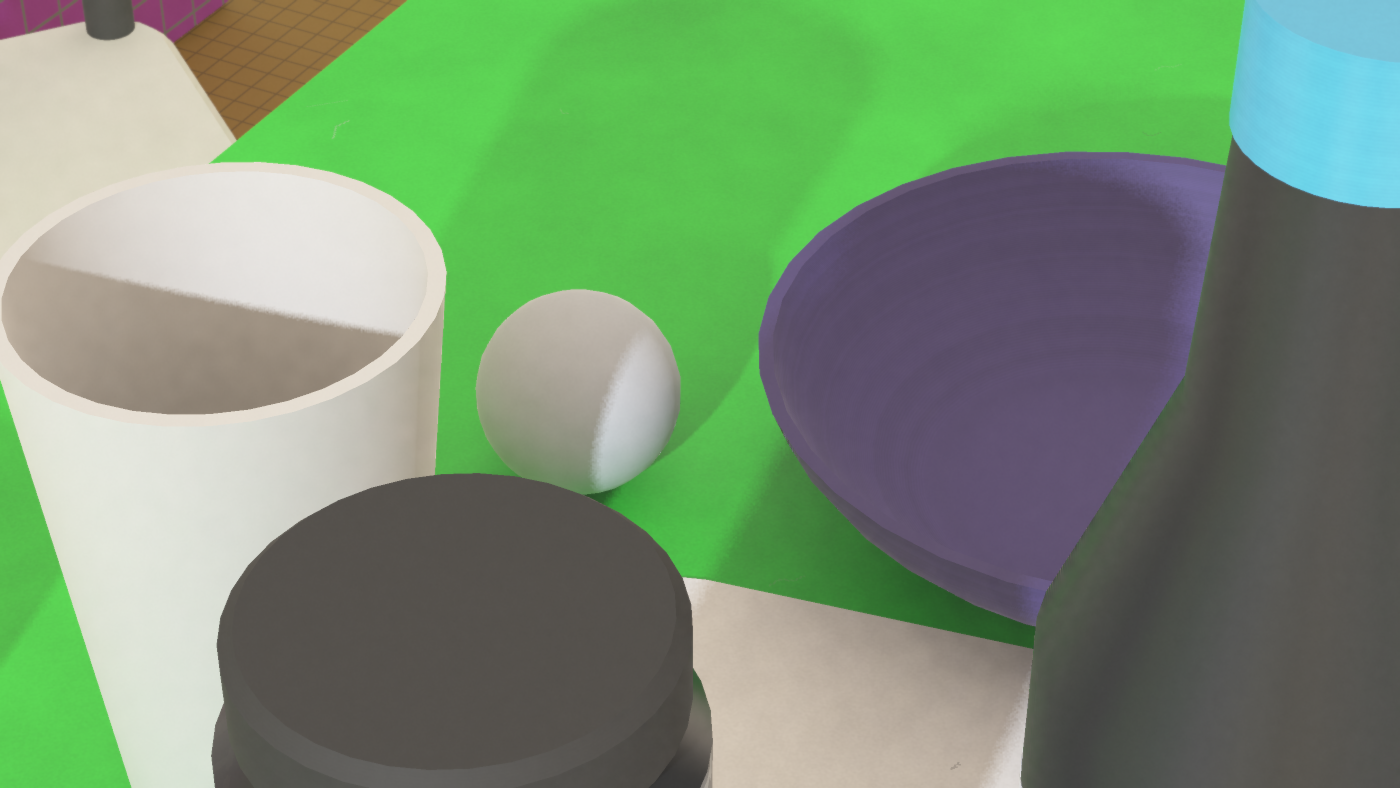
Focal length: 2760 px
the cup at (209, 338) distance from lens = 492 millimeters
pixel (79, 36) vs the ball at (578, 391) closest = the ball at (578, 391)
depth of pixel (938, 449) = 589 millimeters
